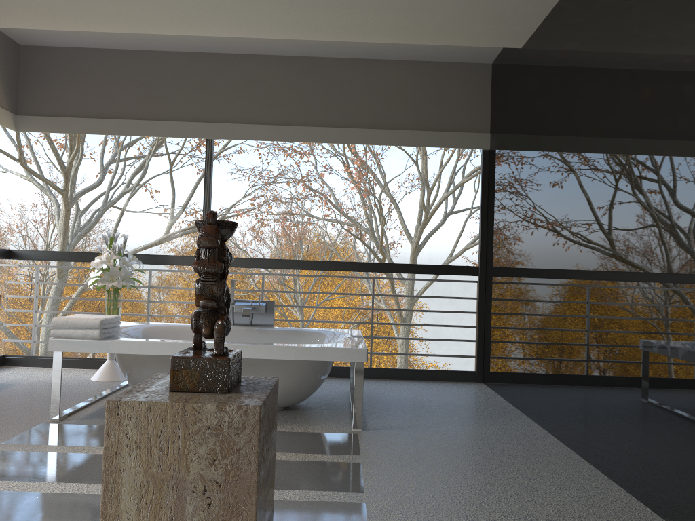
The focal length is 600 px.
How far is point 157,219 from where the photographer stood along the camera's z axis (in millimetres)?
7521

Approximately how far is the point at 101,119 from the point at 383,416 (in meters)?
3.78

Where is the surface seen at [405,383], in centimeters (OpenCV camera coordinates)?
(52, 116, 541)

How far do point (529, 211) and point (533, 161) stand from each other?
1.19 feet

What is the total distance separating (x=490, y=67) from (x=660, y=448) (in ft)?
13.4

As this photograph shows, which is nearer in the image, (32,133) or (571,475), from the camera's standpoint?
(571,475)

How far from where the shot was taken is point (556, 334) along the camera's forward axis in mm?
3729

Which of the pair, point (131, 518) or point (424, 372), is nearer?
point (131, 518)

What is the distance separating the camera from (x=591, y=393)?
319cm

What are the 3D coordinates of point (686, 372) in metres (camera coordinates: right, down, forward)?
(1.31, 0.46, 2.33)

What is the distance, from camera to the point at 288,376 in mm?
3953

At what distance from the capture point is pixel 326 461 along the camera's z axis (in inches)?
120

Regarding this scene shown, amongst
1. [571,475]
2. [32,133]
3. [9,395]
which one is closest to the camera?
[571,475]

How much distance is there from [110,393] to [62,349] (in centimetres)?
96

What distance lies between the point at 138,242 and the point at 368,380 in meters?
3.68

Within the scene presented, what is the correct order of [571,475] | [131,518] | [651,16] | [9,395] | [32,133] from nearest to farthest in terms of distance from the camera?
1. [131,518]
2. [651,16]
3. [571,475]
4. [9,395]
5. [32,133]

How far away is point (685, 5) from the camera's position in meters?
2.43

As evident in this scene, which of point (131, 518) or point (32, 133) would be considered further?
point (32, 133)

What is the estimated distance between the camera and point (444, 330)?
24.4 ft

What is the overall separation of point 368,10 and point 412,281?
14.8 meters

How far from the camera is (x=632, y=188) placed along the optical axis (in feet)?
9.24

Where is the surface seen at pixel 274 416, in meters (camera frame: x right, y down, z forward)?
(-0.17, 0.37, 1.38)

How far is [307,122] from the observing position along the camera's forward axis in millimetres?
5642
